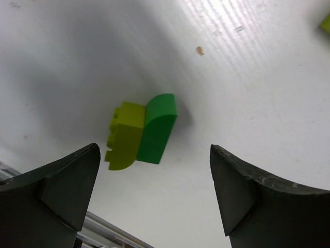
From where the picture was taken, the green-and-yellow brick at pixel (141,135) is about 14.5 centimetres away.
